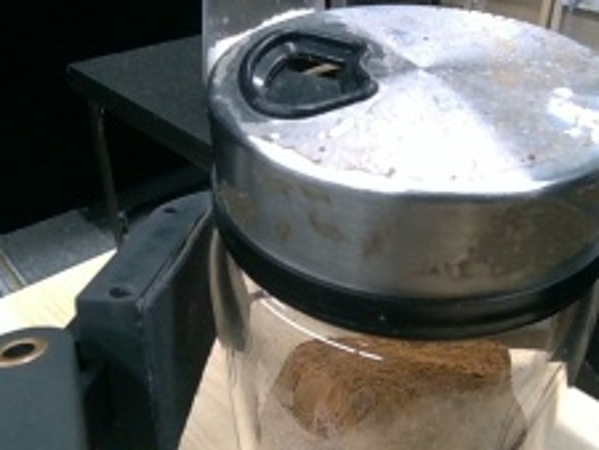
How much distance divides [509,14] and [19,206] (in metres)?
1.446

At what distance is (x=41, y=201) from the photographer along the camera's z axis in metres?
1.357

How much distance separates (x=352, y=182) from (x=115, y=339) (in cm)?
3.2

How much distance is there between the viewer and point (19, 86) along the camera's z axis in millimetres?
1177

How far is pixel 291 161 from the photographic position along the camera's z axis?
0.049m

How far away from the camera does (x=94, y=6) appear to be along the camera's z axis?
117.0 centimetres

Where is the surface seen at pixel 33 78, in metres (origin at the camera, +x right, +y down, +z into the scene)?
(-0.532, -0.295, 1.181)

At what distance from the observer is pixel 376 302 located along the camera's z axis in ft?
0.170

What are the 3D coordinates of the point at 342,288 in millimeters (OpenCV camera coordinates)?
(4, 6, 52)

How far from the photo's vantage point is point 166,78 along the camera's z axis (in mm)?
341

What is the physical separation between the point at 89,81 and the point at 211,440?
24.1 centimetres

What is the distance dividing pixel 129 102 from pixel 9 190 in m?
1.121

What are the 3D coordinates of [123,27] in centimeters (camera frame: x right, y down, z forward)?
(-36.7, -41.6, 122.0)

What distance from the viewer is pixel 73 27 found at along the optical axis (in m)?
1.171

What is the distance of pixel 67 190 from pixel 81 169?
0.202 feet

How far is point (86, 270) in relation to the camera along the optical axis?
1.770 ft

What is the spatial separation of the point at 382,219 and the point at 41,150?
134.9cm

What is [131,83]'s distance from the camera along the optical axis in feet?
1.101
